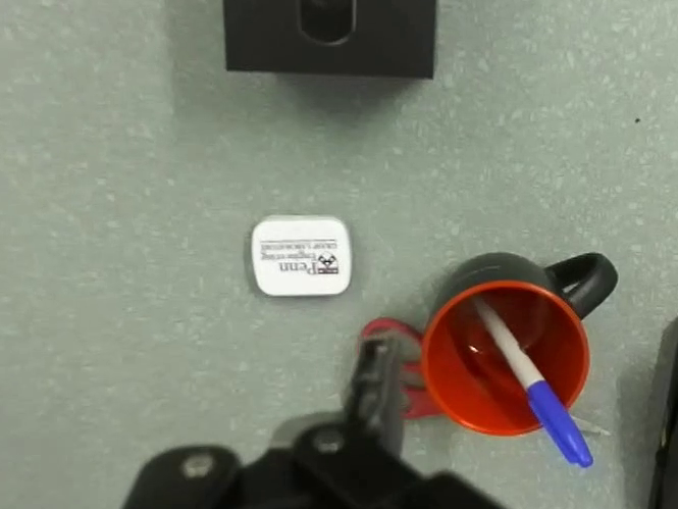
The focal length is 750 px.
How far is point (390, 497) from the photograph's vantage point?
0.094 meters

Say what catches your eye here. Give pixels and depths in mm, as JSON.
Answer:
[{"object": "marker", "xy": [557, 419], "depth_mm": 370}]

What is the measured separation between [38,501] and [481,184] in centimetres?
38.8

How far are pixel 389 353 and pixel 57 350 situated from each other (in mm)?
431

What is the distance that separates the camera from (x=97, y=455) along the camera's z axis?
0.547 m

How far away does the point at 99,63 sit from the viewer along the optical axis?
1.532 ft

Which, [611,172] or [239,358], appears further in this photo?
[239,358]

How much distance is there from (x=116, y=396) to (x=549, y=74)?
0.352 meters

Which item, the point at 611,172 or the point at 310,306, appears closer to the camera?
the point at 611,172

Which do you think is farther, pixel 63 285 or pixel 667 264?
pixel 63 285

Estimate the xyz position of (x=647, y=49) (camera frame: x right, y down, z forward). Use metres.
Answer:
(0.176, -0.117, 0.409)

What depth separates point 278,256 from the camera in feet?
1.532

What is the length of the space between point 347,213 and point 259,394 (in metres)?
0.140

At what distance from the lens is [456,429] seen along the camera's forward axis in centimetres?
49.7

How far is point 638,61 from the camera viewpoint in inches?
16.19

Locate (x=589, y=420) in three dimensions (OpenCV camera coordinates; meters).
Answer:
(0.167, 0.111, 0.478)

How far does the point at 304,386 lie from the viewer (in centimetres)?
50.6

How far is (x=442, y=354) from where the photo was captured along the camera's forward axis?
0.427 metres
